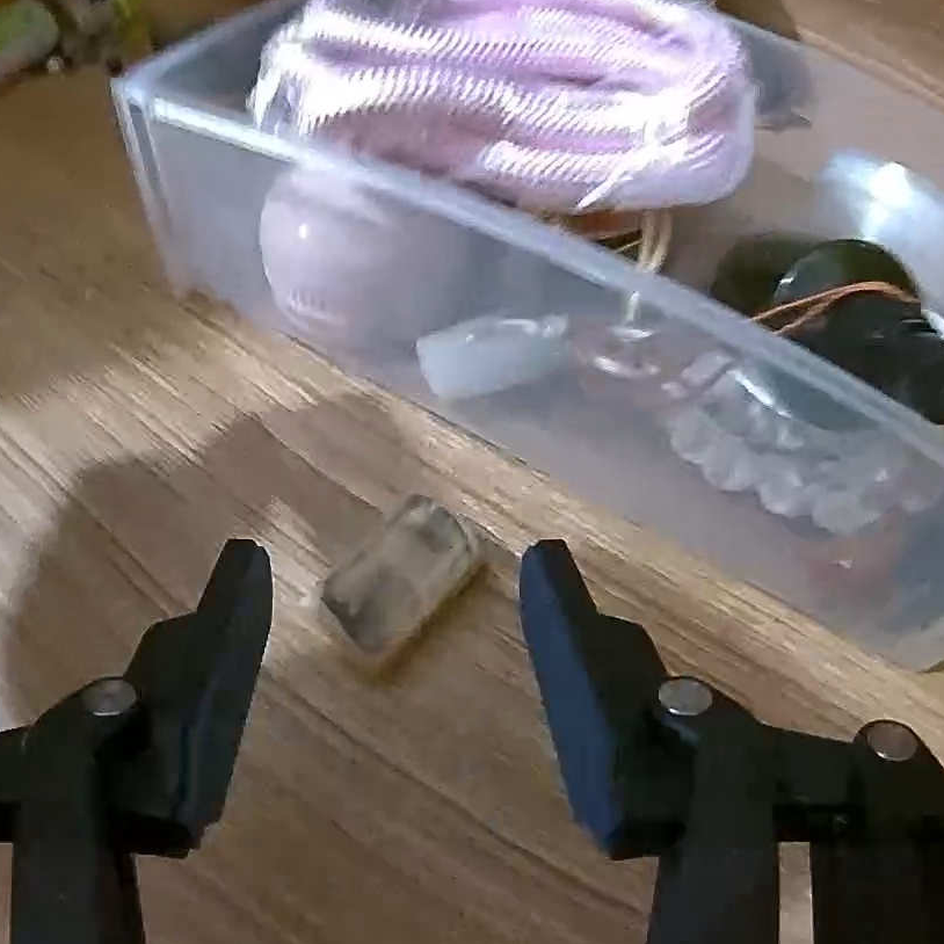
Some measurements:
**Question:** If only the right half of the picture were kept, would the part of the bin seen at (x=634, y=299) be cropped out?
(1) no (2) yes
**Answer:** (1)

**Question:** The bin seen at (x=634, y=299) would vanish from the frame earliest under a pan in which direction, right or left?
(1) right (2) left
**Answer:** (2)

